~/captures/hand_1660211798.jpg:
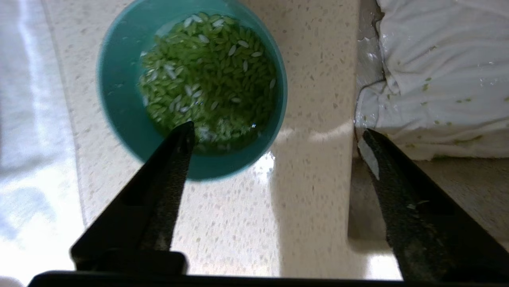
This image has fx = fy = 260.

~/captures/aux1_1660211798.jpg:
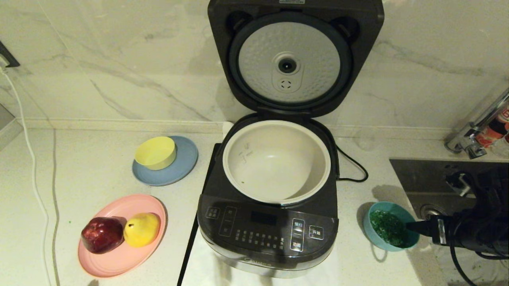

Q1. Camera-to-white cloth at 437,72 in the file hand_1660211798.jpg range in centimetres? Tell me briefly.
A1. Looks like 36.7cm.

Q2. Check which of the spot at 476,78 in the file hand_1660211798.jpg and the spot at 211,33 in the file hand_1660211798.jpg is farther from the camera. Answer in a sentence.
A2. The spot at 476,78 in the file hand_1660211798.jpg is the more distant one.

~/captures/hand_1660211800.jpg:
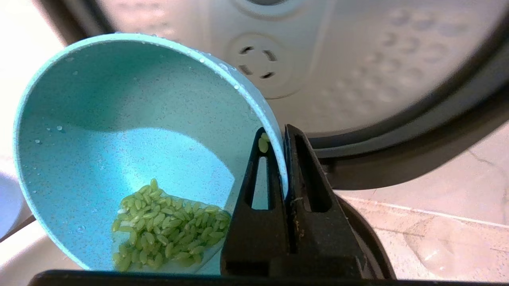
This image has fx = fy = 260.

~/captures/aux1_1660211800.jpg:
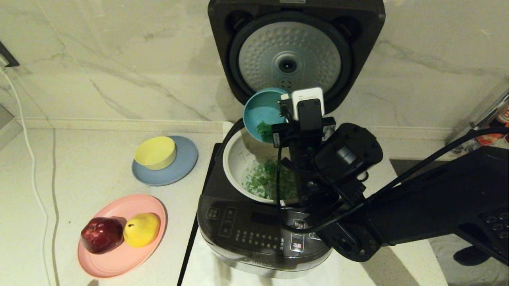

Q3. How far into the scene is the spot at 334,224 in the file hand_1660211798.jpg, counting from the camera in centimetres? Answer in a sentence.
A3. The camera is 22.4cm from the spot at 334,224 in the file hand_1660211798.jpg.

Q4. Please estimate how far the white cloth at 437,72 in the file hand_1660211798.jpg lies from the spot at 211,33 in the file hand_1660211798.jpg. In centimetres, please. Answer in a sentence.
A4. My estimate is 34.6cm.

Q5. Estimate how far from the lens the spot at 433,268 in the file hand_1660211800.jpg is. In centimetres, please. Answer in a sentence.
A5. It's roughly 37.3cm from the lens.

